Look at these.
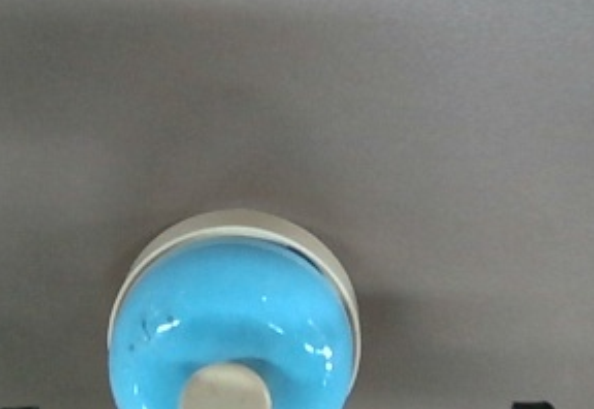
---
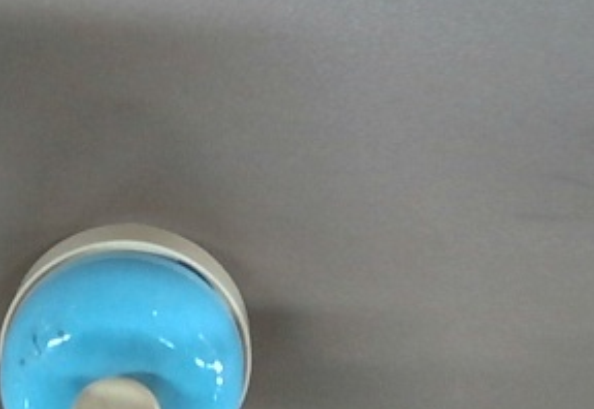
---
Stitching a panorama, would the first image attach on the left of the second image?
yes
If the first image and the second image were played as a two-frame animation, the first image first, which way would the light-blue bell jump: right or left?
left
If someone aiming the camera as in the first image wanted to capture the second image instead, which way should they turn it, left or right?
right
